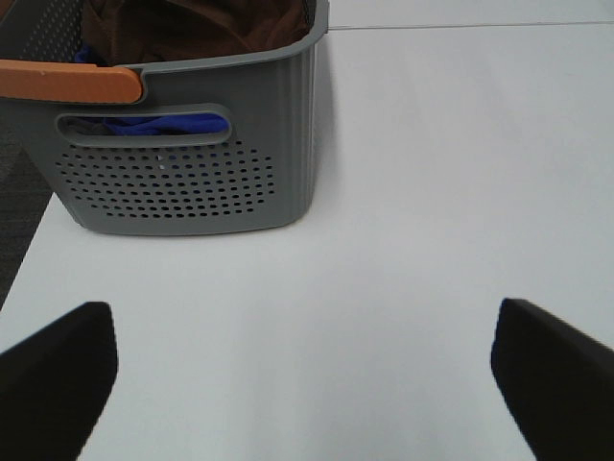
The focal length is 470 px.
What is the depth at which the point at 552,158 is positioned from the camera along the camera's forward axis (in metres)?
0.51

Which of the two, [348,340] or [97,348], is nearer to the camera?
[97,348]

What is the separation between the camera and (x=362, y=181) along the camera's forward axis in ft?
1.61

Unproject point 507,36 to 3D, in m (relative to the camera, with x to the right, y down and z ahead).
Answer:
(0.282, -0.241, 0.664)

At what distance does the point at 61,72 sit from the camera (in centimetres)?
29.4

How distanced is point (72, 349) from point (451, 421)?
307 mm

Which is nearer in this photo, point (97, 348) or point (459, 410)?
point (97, 348)

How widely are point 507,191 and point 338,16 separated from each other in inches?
15.34

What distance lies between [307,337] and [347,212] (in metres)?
0.14

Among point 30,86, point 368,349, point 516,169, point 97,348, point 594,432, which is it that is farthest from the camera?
point 516,169

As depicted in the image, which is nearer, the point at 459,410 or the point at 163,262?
the point at 459,410

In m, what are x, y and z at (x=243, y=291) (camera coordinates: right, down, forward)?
(-0.054, 0.071, 0.410)

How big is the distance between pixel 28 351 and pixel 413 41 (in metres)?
0.66

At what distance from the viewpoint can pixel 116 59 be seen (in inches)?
18.32

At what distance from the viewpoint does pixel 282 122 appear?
0.35 metres

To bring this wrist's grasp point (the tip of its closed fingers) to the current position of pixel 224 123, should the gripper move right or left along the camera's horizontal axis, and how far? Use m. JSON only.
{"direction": "left", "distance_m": 0.060}

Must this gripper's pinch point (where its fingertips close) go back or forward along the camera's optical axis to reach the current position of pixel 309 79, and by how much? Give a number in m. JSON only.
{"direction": "forward", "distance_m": 0.218}

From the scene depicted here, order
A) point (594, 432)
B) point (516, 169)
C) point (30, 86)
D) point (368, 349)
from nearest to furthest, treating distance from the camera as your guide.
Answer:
point (594, 432)
point (30, 86)
point (368, 349)
point (516, 169)

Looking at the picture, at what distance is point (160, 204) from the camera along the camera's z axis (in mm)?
405

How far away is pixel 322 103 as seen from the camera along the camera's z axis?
22.76 inches

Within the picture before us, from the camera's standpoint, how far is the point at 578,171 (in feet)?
1.62

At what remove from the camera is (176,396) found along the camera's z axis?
1.162 ft

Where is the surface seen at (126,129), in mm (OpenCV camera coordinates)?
(-132, -59, 351)

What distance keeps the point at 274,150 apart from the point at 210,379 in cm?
18.2

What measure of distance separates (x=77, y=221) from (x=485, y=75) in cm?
50.4

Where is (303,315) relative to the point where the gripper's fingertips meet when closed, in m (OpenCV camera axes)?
(-0.001, 0.056, 0.273)

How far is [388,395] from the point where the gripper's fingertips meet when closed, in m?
0.26
